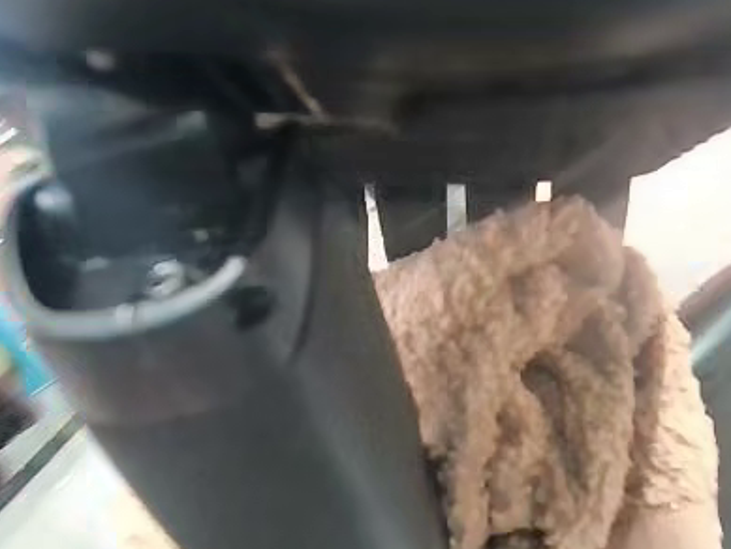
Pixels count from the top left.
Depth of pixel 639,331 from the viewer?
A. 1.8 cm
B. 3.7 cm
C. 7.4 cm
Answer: C
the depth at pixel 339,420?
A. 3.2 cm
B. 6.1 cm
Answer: B
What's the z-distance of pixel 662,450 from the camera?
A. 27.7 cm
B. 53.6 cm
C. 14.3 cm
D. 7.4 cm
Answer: D
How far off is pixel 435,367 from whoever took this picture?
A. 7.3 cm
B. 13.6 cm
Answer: A
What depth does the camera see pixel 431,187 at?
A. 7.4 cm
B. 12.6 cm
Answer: A
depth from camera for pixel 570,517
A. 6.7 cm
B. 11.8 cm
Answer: A
